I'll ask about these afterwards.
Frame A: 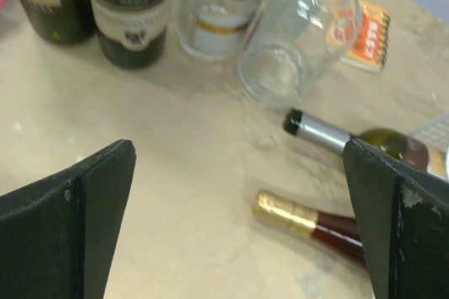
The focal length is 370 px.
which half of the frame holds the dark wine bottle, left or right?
right
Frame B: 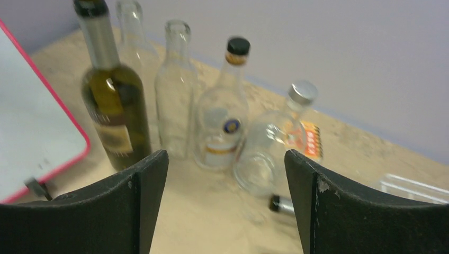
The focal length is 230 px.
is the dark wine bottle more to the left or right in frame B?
left
